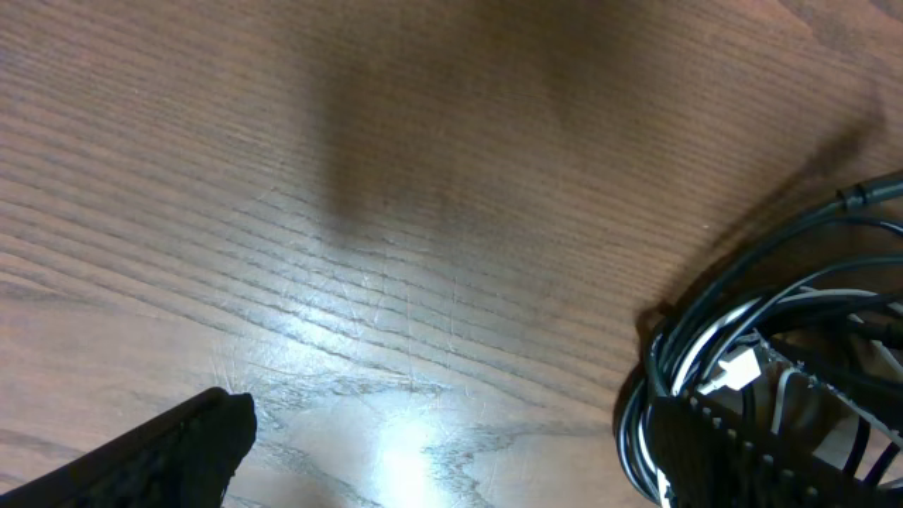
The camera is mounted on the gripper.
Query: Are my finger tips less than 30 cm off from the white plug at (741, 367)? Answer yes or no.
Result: Yes.
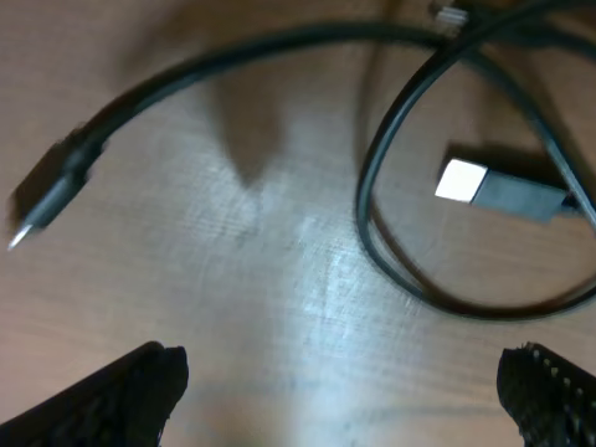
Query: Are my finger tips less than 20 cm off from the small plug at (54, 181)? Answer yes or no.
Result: Yes.
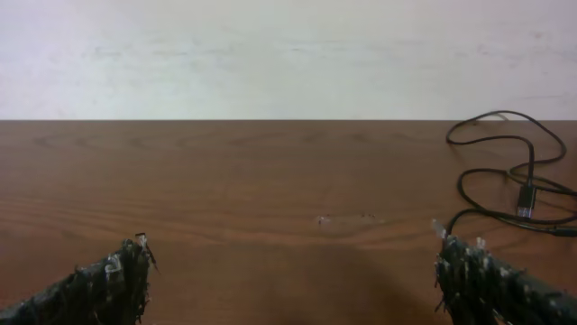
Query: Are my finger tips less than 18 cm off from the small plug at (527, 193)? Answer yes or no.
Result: No.
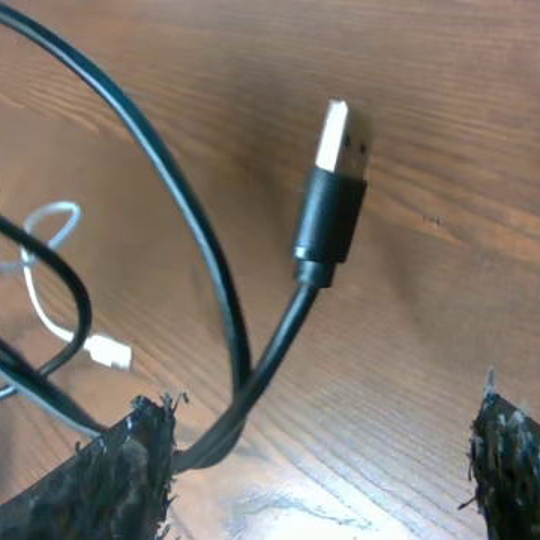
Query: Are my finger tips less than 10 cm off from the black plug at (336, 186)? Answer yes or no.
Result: Yes.
